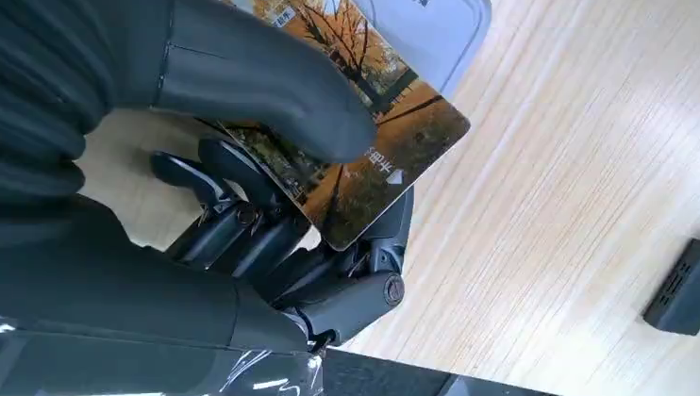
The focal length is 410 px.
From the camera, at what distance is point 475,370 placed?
0.896ft

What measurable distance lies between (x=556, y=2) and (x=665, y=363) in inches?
12.69

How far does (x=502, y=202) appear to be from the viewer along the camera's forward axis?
0.227 m

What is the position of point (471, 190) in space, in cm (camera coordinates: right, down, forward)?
(6.6, -0.4, 22.0)

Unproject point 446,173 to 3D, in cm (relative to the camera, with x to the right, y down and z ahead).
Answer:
(5.1, -1.3, 21.1)

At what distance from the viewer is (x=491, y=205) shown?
0.741 feet

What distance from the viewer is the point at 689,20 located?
209mm

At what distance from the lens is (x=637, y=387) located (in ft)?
1.097

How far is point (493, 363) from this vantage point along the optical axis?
0.903 feet

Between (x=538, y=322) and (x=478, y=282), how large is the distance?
0.066m

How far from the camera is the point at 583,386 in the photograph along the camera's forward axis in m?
0.312

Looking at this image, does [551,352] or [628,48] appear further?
[551,352]

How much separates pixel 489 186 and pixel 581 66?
0.255 feet

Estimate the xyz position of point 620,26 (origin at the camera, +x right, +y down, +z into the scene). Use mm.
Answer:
(139, -88, 202)

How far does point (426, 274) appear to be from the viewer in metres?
0.233

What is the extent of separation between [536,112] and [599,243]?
0.364 ft

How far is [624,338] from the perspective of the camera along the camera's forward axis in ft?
0.997

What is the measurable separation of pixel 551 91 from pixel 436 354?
171mm

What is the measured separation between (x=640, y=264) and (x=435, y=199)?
17.7 centimetres

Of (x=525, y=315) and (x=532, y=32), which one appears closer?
(x=532, y=32)
